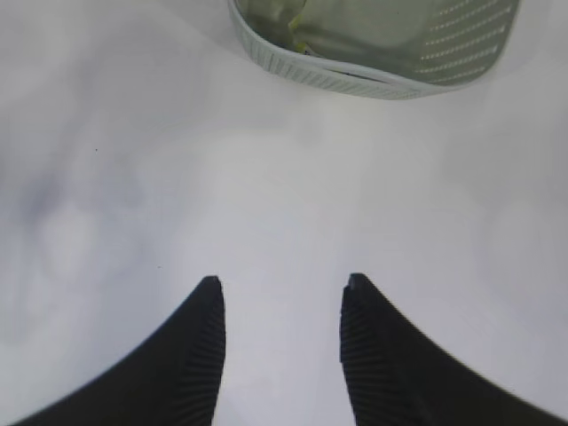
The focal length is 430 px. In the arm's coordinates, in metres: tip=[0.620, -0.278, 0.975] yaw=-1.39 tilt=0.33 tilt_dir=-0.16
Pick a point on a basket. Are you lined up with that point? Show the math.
Basket: at (374, 71)
Where the gripper would land: (245, 204)
Error right in the image ≈ 0.060 m
Error up in the image ≈ 0.077 m
Image right, in the arm's axes = (cos(yaw), sin(yaw)) = (cos(-1.39), sin(-1.39)) = (0.180, -0.984)
Image up, in the arm's axes = (-sin(yaw), cos(yaw)) = (0.984, 0.180)
Move = error right × image right + error up × image up = 0.060 × (0.180, -0.984) + 0.077 × (0.984, 0.180) = (0.087, -0.045) m
New position = tip + move = (0.620, -0.278) + (0.087, -0.045) = (0.707, -0.323) m
Distance to move = √(0.087² + (-0.045)²) = 0.098 m
Lined up (within 0.02 m)? 0.098 ≥ 0.02, so no
